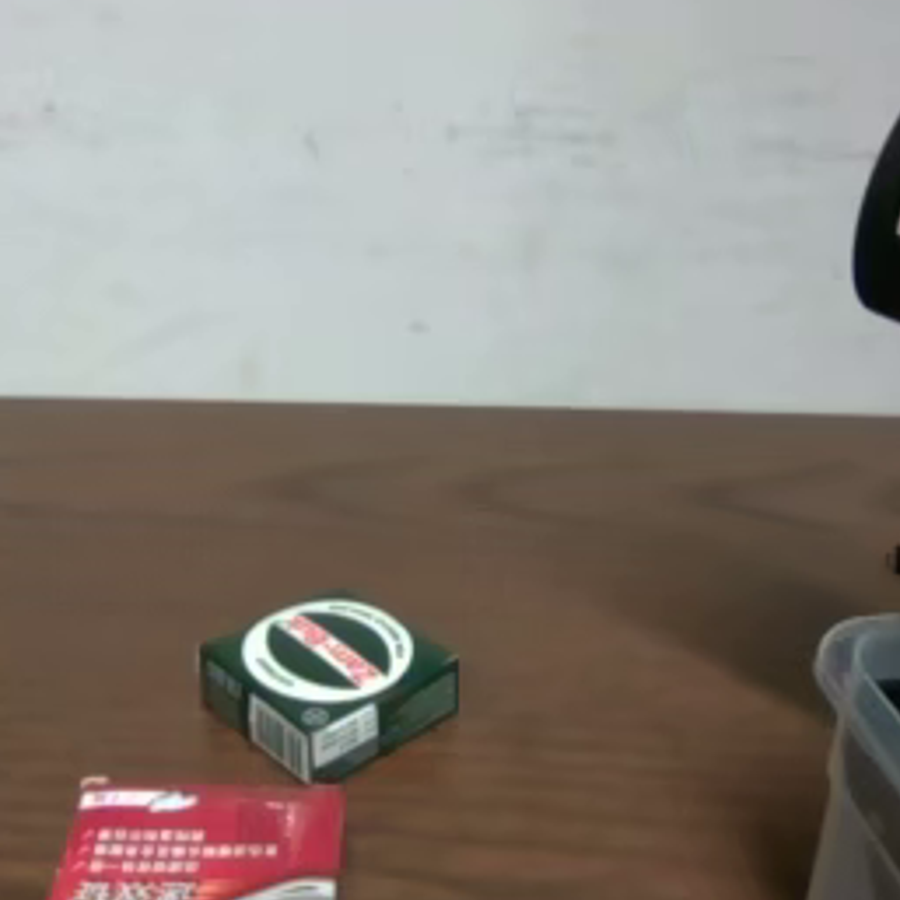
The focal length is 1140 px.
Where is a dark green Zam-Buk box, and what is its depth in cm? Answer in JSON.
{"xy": [323, 681], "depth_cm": 36.2}
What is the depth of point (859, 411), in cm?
63.6
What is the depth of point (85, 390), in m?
0.606
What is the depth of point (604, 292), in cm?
59.3
